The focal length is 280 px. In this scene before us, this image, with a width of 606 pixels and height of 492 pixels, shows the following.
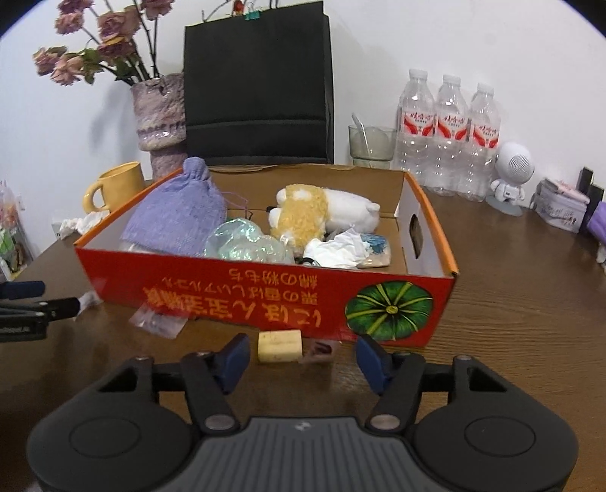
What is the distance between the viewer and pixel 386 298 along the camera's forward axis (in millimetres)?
174

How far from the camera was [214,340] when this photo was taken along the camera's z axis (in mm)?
214

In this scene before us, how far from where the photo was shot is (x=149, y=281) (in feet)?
0.680

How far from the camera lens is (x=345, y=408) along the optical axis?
0.167 meters

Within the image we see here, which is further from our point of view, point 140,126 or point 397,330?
point 140,126

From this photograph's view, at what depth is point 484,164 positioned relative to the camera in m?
0.408

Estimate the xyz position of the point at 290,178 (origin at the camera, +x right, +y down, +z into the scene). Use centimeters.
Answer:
(-1.9, -12.7, 36.6)

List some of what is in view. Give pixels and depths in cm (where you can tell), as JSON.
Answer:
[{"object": "plush toy", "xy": [322, 216], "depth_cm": 29.5}, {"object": "black bag", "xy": [259, 87], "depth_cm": 36.8}, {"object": "red cardboard box", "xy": [211, 299], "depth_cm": 20.5}, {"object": "small brown wrapper", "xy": [320, 350], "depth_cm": 20.2}, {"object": "small tin", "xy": [561, 208]}, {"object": "glass", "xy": [369, 145]}]

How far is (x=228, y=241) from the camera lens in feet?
0.732

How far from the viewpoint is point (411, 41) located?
346 millimetres

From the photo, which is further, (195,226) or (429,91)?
(429,91)

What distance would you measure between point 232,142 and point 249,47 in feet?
0.559

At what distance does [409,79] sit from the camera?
0.385m

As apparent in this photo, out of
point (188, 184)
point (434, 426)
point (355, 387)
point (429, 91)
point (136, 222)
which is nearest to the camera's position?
point (434, 426)

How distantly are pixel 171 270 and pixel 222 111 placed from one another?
0.341 meters

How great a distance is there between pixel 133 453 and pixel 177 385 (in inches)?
1.70

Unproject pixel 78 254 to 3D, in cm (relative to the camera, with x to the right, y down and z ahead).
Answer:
(-22.1, -1.8, 21.0)

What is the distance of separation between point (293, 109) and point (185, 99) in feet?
0.653
